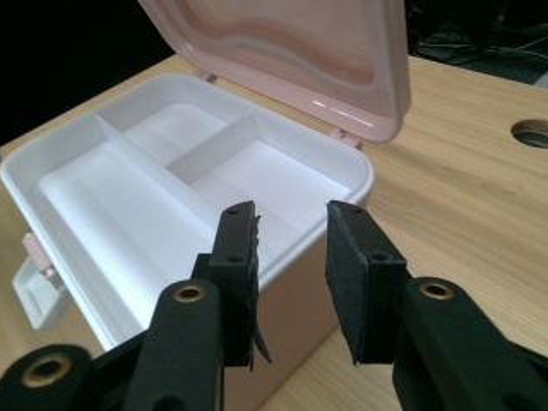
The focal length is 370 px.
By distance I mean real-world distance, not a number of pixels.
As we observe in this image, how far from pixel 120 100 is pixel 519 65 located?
70.84 inches

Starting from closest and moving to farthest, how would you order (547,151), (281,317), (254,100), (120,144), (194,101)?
(281,317)
(120,144)
(194,101)
(547,151)
(254,100)

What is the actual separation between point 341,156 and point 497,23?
1.994 m

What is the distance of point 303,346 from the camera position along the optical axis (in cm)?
24.5

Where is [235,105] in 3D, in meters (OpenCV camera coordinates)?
(-0.028, -0.073, 0.272)

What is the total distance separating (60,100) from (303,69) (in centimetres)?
93.0

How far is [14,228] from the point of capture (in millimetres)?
398

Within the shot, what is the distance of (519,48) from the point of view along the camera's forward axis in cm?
162.3

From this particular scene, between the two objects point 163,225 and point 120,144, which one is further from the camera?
point 120,144

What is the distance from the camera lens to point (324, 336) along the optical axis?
10.47 inches

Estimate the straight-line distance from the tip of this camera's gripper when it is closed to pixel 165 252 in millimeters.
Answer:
121

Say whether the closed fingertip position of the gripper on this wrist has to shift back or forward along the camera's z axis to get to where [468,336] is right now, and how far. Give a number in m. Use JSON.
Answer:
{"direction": "back", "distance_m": 0.055}

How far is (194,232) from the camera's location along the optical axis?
0.219 metres

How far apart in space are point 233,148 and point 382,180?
17.8 cm

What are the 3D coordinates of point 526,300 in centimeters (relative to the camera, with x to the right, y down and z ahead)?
(18.3, 6.9, 27.4)

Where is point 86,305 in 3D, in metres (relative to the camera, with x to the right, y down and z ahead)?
(-0.082, 0.044, 0.159)

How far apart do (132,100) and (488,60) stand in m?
1.792

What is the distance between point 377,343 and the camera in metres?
0.078

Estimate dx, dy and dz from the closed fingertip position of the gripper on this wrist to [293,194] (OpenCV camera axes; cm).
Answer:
(0.7, -1.3, 11.6)

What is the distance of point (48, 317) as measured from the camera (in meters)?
0.192

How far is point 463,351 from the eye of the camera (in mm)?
55

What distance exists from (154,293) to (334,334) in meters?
0.143

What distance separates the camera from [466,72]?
48.6 centimetres

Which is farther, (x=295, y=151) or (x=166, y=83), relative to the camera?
(x=166, y=83)

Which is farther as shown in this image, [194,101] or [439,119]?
[439,119]

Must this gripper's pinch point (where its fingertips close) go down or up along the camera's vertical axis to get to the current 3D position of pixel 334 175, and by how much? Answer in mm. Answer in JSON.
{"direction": "up", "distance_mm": 25}

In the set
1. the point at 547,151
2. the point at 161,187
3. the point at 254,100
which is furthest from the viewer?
the point at 254,100
